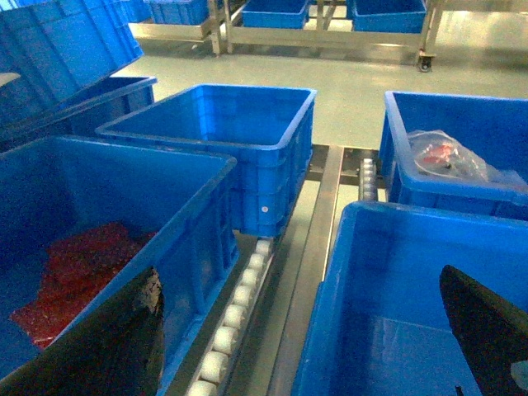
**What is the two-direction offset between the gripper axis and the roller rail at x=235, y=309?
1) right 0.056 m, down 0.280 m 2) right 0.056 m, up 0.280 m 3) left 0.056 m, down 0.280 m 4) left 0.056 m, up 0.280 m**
3

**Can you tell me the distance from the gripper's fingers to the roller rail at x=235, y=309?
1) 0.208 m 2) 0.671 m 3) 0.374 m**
3

